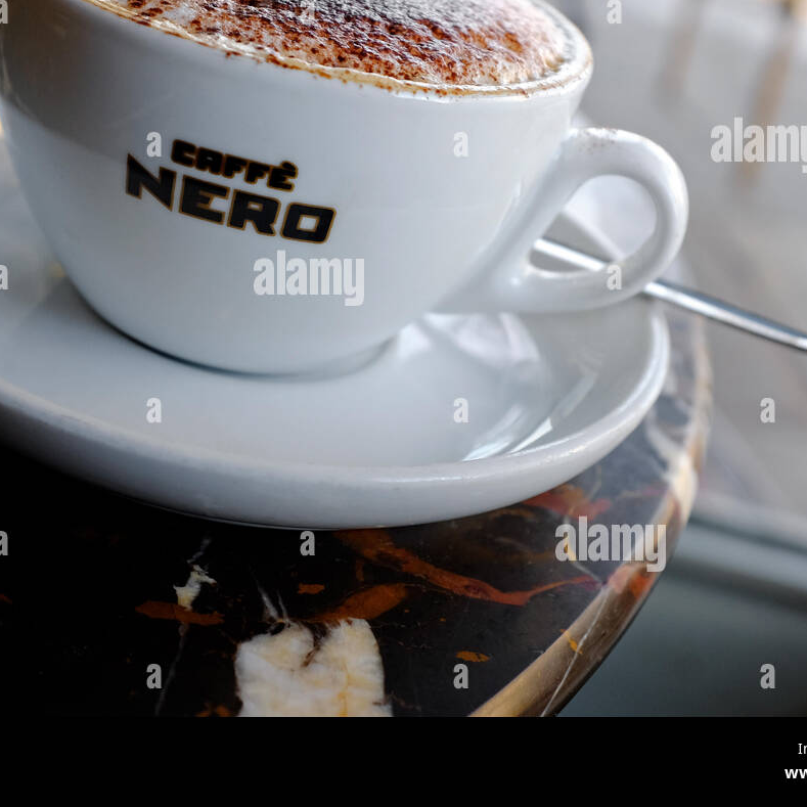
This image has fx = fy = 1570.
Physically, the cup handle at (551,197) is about 2.1 inches in length.
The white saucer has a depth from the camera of 11.1 inches.
